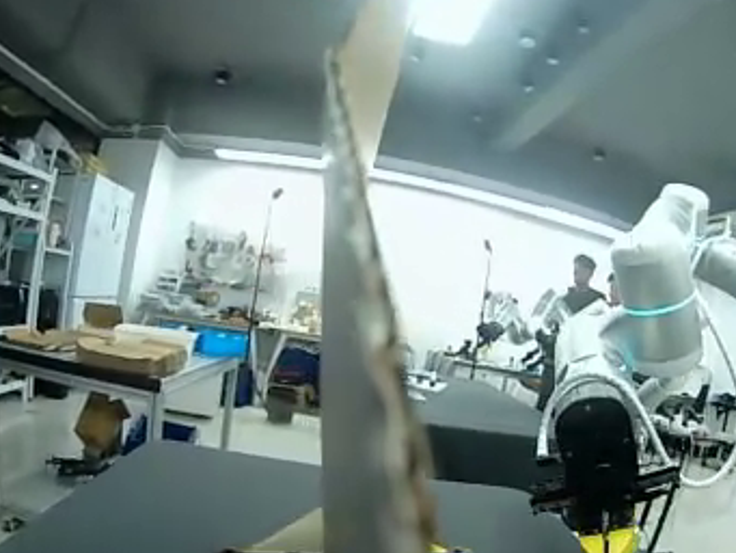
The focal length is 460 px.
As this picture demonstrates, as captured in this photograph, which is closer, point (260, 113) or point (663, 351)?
point (663, 351)

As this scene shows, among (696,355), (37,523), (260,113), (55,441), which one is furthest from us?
(260,113)

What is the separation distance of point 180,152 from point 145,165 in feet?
2.17

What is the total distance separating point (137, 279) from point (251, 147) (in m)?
1.81

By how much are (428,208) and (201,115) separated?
2.70 meters

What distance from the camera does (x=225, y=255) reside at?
477.4 cm

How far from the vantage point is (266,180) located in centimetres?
493.3

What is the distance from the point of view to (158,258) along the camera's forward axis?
4.62m

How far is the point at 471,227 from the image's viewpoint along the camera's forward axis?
5147mm

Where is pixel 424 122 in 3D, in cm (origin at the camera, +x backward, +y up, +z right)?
(-477.0, 170.5, 62.0)

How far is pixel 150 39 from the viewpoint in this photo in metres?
3.36

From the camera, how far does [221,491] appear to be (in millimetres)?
545

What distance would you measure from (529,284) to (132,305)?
4.37m

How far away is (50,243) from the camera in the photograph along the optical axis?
290.2 centimetres

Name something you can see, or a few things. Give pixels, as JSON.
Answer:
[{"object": "cardboard", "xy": [378, 465]}]

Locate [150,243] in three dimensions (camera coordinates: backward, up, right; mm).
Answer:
(-4377, 413, -2259)

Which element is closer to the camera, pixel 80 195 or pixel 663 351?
pixel 663 351

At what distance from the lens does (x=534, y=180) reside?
16.143 feet
